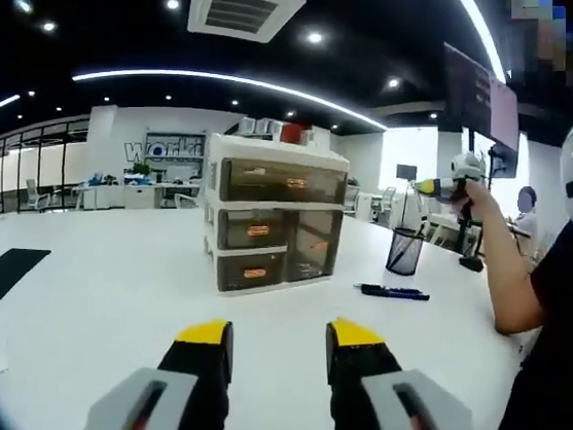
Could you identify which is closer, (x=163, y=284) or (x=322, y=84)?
(x=163, y=284)

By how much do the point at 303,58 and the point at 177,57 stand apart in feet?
6.436

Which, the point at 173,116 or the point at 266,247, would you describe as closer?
the point at 266,247

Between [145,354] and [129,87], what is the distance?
5.113 m

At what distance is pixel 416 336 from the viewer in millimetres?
230

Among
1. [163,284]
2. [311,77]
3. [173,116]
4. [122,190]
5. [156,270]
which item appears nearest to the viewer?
[163,284]

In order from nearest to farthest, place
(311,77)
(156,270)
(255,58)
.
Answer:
(156,270), (255,58), (311,77)

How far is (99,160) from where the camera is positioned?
3.444 metres

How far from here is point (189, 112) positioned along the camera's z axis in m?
4.451

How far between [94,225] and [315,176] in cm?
75.3

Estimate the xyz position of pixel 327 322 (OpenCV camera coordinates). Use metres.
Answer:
(0.058, 0.150, 0.274)

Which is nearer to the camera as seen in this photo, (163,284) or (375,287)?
(163,284)

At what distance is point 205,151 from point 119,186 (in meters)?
2.924

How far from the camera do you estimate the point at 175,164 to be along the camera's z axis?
176.85 inches

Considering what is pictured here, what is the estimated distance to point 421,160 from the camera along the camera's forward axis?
4179mm

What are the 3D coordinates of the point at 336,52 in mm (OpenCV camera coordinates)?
(752, -2370, 2464)

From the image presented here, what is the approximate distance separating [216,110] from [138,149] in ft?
7.049

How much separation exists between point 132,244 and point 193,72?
3.423m

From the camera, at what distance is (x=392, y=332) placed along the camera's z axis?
0.804ft

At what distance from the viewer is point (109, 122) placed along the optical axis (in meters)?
3.393

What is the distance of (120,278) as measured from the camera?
29.3cm

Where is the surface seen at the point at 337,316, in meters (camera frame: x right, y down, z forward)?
(0.076, 0.148, 0.288)

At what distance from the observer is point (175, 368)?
2.16 inches
